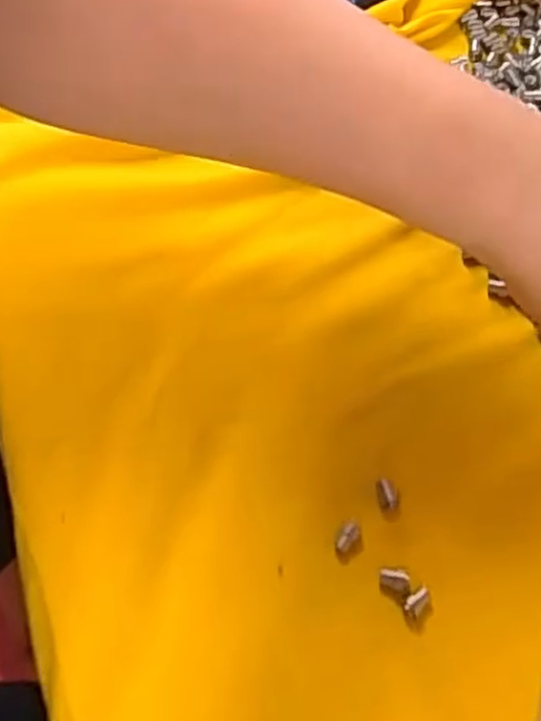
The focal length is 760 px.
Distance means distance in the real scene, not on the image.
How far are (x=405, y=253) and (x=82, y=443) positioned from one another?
0.146m

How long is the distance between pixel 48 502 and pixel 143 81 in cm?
14.9

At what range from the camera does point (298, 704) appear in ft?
0.882

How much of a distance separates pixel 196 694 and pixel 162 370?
0.345 feet

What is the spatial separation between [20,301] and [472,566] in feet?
0.648

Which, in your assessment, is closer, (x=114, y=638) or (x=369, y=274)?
(x=114, y=638)

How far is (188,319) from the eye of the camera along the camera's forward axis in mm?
312

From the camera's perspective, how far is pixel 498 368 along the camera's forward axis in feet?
1.004

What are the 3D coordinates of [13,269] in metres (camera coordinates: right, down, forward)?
(-0.101, -0.040, 0.322)

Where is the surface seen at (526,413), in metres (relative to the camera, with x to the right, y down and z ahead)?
(0.101, 0.020, 0.299)

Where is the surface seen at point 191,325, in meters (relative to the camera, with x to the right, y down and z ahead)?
(-0.030, -0.016, 0.310)

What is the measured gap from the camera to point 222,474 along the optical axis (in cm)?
28.9

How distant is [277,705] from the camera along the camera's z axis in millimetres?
269

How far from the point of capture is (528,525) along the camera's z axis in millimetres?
286

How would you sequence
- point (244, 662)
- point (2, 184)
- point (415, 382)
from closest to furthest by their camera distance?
point (244, 662), point (415, 382), point (2, 184)

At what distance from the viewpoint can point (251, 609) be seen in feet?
0.912

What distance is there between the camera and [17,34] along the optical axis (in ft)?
0.686

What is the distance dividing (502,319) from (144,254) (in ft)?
0.500

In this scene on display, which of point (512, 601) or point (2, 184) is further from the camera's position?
point (2, 184)

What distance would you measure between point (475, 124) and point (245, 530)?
160 mm

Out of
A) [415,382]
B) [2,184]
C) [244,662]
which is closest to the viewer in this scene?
[244,662]

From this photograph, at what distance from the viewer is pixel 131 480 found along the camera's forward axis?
28.8 cm
